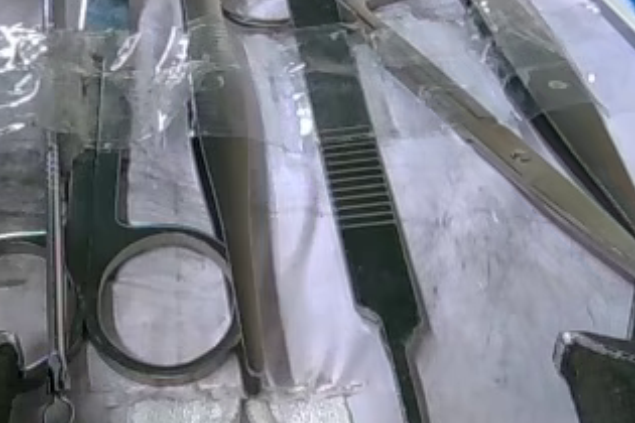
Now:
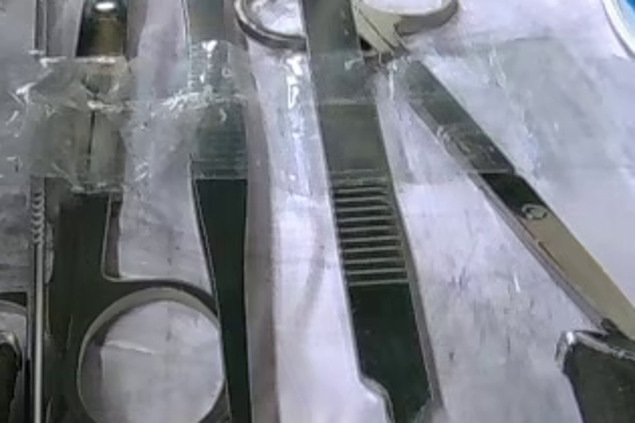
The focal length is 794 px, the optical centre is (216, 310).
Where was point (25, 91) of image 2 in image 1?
[35, 58]
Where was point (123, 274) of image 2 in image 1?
[134, 222]
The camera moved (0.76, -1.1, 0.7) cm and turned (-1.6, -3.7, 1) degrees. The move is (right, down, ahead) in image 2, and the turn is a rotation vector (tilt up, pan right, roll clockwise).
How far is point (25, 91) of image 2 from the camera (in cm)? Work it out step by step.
Same point in image 1: (35, 58)
Lens distortion: small
Corrected for the turn = (35, 58) rotated by (1.6, 3.7, -1) degrees = (82, 40)
Parallax in x = 82 - 25 = 57 px
Pixels from centre = 82 - 216 = -134 px
Depth = (focal length * move right - pixels from centre * move ahead) / parallax = (794 * 0.76 - (-134) * 0.7) / 57 = (603.44 - (-93.8)) / 57 = 697.24 / 57 = 12.2 cm
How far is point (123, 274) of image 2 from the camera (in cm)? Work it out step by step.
Same point in image 1: (134, 222)
Lens distortion: small
Corrected for the turn = (134, 222) rotated by (1.6, 3.7, -1) degrees = (184, 201)
Parallax in y = 201 - 274 = -73 px
Pixels from centre = 201 - 310 = -109 px
Depth = (focal length * move down - pixels from centre * move ahead) / parallax = (794 * (-1.1) - (-109) * 0.7) / (-73) = (-873.4 - (-76.3)) / (-73) = -797.1 / (-73) = 10.9 cm
